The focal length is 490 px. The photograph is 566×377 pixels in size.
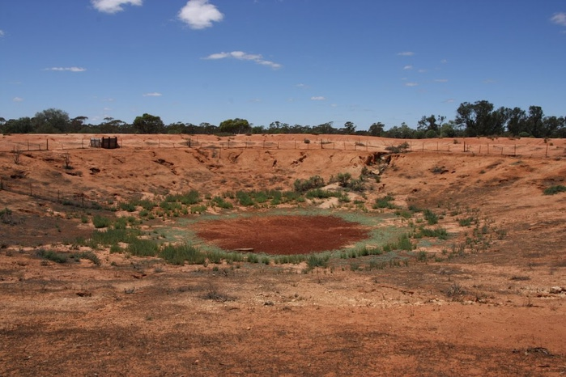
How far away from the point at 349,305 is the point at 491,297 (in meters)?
3.21

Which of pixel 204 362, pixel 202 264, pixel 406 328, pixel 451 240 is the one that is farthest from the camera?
pixel 451 240

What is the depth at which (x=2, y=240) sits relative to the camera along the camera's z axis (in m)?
18.4

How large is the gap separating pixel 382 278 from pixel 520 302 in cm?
395

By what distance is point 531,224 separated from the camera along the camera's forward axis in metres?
20.7

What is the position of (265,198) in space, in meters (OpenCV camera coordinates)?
(-1.25, 0.71, 34.56)

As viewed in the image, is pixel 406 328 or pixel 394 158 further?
pixel 394 158

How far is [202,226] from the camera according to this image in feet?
86.2

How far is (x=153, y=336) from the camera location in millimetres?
8695

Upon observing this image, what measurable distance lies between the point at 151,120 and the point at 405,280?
55061 mm

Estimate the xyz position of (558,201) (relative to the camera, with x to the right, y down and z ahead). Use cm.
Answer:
(1345, 65, 2402)

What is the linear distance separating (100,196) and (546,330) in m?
27.0

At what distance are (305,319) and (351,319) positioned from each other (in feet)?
2.98

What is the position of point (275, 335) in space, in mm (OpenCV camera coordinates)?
(-131, 2636, 8820)

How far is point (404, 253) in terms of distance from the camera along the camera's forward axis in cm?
1908

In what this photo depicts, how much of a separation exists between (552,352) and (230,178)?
104 ft

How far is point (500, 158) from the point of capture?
34312mm

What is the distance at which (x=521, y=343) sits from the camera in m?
8.23

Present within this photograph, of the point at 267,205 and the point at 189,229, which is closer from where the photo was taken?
the point at 189,229

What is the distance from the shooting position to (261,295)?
1169 centimetres

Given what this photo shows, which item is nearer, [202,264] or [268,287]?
[268,287]

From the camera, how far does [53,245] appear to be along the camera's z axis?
18719mm

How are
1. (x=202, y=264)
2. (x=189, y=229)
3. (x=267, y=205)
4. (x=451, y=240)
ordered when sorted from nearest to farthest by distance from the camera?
(x=202, y=264) < (x=451, y=240) < (x=189, y=229) < (x=267, y=205)
